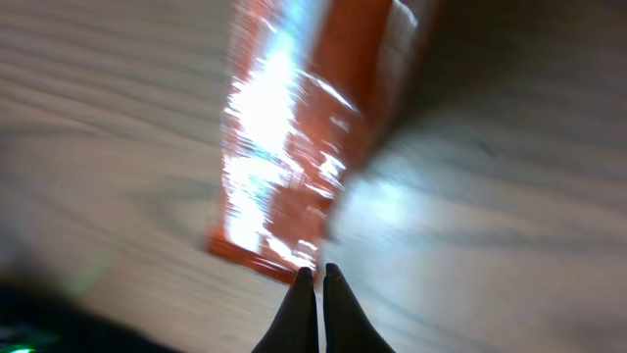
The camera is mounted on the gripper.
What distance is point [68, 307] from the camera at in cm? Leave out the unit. 26.4
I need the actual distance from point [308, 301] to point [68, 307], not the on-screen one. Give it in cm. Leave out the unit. 29.3
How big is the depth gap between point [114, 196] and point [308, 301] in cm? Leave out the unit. 8.9
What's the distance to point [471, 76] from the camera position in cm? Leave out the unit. 8.5
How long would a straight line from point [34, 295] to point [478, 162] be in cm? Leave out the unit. 35.3
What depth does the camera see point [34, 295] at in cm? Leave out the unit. 27.0
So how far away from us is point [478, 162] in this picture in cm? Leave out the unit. 9.6
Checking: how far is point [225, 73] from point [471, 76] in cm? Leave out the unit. 7.4
